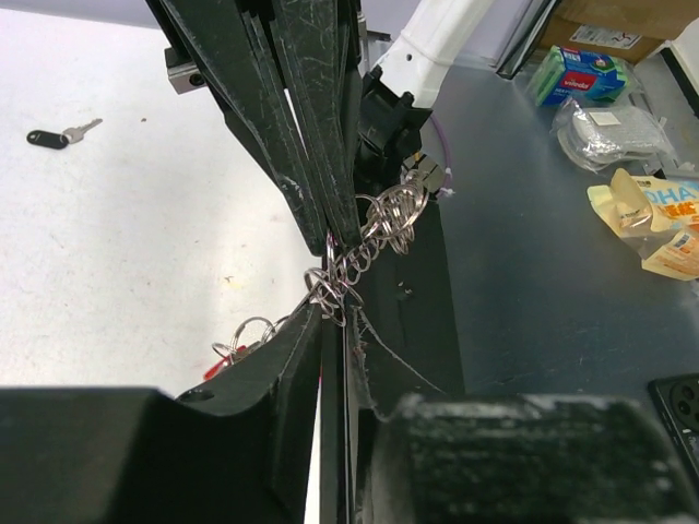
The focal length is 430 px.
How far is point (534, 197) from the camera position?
0.632 meters

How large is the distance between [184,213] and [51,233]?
142 millimetres

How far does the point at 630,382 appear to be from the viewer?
0.519 meters

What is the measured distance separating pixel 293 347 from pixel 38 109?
24.70 inches

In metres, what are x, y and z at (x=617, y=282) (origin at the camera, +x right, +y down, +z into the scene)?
(0.372, 0.021, 0.586)

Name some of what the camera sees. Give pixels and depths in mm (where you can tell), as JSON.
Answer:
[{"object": "keyring", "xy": [391, 216]}, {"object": "black-headed key", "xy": [54, 134], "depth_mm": 529}]

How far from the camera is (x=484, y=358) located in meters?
0.501

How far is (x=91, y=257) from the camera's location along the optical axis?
470 mm

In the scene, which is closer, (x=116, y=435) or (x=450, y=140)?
(x=116, y=435)

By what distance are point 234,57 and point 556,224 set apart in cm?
59.9

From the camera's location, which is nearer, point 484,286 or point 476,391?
point 476,391

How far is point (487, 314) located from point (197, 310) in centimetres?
34.2

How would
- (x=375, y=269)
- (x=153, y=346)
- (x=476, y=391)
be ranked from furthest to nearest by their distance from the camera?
(x=375, y=269)
(x=476, y=391)
(x=153, y=346)

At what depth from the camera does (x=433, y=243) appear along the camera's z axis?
0.557 metres

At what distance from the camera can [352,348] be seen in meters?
0.102

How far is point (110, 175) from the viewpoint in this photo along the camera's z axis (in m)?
0.521

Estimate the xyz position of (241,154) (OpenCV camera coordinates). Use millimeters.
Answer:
(-140, -150, 571)

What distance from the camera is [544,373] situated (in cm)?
50.5
